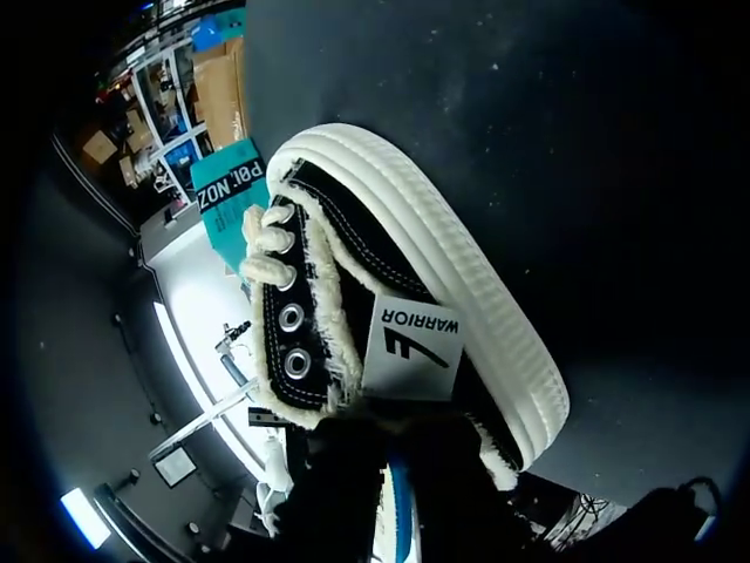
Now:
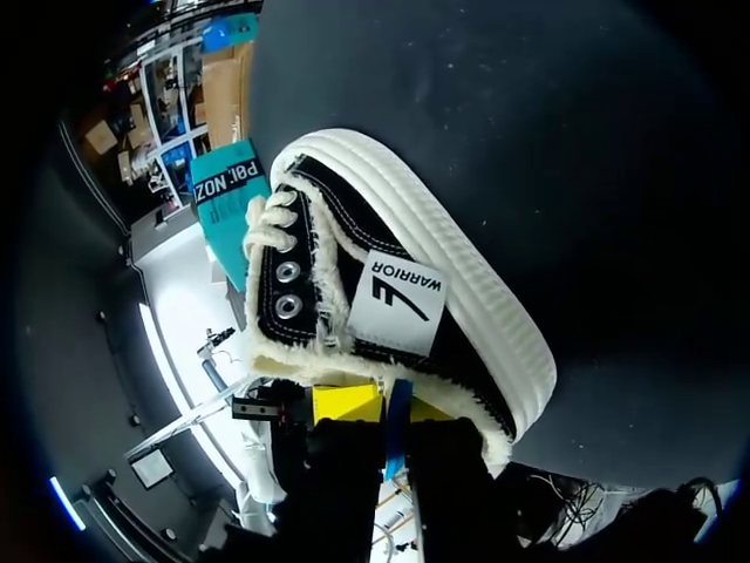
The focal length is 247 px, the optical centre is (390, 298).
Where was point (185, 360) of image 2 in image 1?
[204, 356]
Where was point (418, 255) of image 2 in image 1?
[432, 282]
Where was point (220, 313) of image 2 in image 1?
[236, 307]
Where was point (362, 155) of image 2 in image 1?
[365, 158]
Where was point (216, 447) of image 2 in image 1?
[238, 439]
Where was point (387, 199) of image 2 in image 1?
[397, 212]
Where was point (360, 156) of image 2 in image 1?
[362, 160]
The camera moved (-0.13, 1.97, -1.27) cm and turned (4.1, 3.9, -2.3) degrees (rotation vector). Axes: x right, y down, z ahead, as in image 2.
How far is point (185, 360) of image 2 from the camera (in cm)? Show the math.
Match in image 1: (204, 356)
Lens distortion: too large to triangulate
Estimated depth ~ 196.0 cm
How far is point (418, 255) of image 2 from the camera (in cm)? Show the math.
Match in image 1: (432, 282)
Lens distortion: small
Corrected for the turn = (432, 282) rotated by (-4.1, -3.9, 2.3) degrees = (415, 301)
Disparity in y = 301 - 255 = 46 px
Pixels from centre = 301 - 298 = 3 px
Depth = (focal length * move down - pixels from centre * move ahead) / disparity = (247 * 1.97 - 3 * (-1.27)) / 46 = (486.59 - (-3.81)) / 46 = 490.4 / 46 = 10.7 cm
